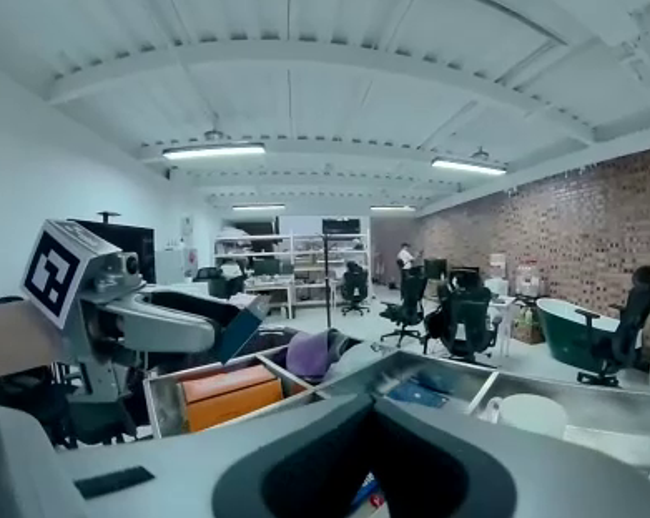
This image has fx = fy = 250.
Operator: Checking: how far is point (x=572, y=306) from my camera right now?
[A] 5.5 m
[B] 9.0 m
[C] 3.4 m
[D] 2.1 m
Robot: [D] 2.1 m
Operator: Checking: how far is point (x=408, y=115) from my camera right now?
[A] 4.0 m
[B] 1.6 m
[C] 6.3 m
[D] 2.6 m
Robot: [D] 2.6 m
Operator: Checking: how far is point (x=238, y=291) from my camera right now?
[A] 2.3 m
[B] 4.4 m
Robot: [B] 4.4 m
